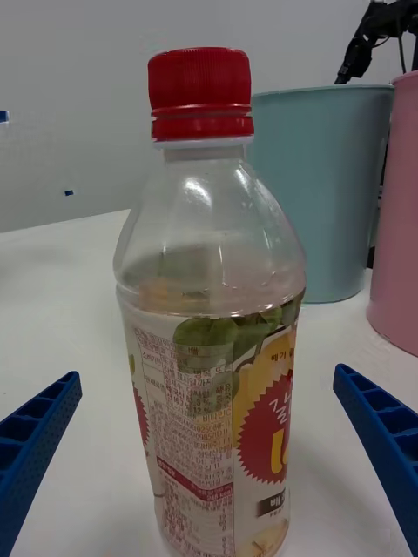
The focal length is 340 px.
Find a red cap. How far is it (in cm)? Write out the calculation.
Pixel: (205, 91)
Edges: (149, 96), (250, 90)
Size in the image = sqrt((250 - 149)^2 + (96 - 90)^2) = 101 px
Physical size: about 2.9 cm
Distance = focal length * physical size / size in the image = 340 * 2.9 / 101 = 9.8 cm
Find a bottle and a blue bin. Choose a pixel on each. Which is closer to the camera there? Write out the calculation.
Bottle: pixel (209, 291), depth: about 9.6 cm
Blue bin: pixel (326, 161), depth: about 32.8 cm
Comparison: 9.6 < 32.8
Closer: bottle
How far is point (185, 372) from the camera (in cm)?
10.5
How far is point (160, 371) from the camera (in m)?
0.110
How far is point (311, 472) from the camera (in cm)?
20.0
